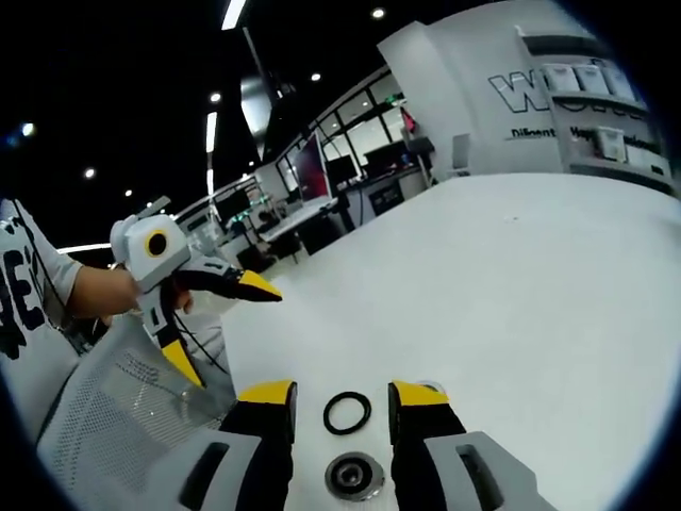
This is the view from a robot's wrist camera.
(1) I'd like to know the distance between the point at column 246, row 382 and the point at column 425, row 432. (in m) Roughly is fine.
Solution: 0.28 metres
(2) What's the camera depth reading for the point at column 503, row 144 (m)? Roughly is fine.
Solution: 1.39 metres
(3) Tell me the distance from the viewpoint to the point at column 246, row 382. (in m) Roughly is fine.
Solution: 0.26 metres
(4) Depth check: is the point at column 522, row 164 in front of the point at column 524, row 220 from the camera's point of view?
Solution: No
(5) Checking: how far is the point at column 509, row 363 from my camera right now (m)? Roughly is fine.
Solution: 0.15 metres
